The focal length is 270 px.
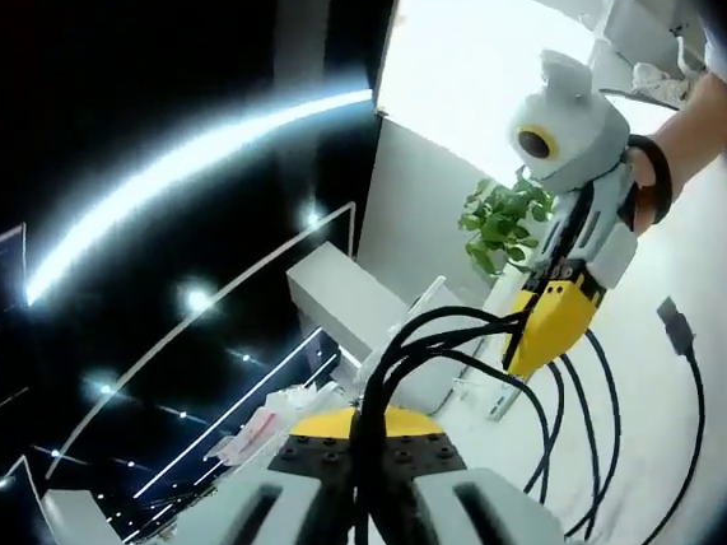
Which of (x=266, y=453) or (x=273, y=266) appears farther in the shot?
(x=273, y=266)

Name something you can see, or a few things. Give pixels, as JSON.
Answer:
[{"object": "cable", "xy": [465, 338]}]

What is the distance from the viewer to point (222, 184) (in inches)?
81.36

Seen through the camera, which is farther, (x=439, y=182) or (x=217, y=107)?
(x=439, y=182)

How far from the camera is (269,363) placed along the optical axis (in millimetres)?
4801

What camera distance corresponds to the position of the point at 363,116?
9.007 feet

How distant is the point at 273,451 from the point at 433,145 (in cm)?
286.4

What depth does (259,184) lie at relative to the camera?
240.2 centimetres

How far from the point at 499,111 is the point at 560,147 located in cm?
243.4

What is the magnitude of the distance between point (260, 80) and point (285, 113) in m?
0.430

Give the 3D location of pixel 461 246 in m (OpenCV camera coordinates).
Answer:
(1.180, -0.318, 3.078)

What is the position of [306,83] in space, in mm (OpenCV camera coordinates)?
(-528, -1710, 1950)

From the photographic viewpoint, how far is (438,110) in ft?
7.388

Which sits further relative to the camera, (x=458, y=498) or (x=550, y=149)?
(x=550, y=149)

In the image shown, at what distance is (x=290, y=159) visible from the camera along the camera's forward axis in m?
2.487

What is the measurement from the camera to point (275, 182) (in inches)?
100.11

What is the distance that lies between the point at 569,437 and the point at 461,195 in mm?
2834

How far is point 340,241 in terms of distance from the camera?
4.272 meters
